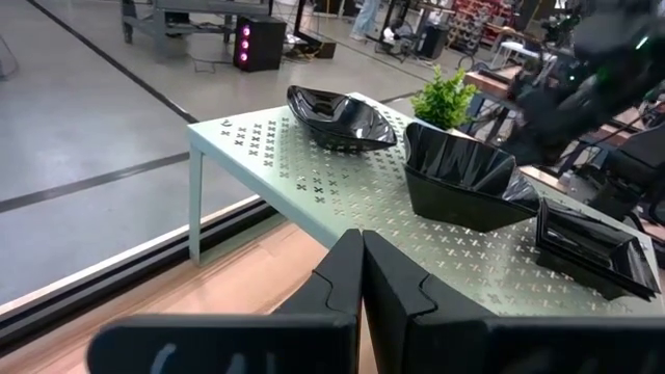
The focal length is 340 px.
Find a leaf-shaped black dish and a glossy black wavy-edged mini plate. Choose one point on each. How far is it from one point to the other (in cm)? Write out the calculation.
Leaf-shaped black dish: at (347, 126), depth ≈ 29.2 cm
Glossy black wavy-edged mini plate: at (589, 250), depth ≈ 20.7 cm
Gap in the image plane ≈ 17.5 cm
Depth gap = 29.2 − 20.7 = 8.5 cm
Distance = √(gap in the image plane² + depth gap²) = √(17.5² + 8.5²) = 19.5 cm
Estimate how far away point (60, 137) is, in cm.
188.4
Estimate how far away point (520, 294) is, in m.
0.186
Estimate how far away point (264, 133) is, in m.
0.274
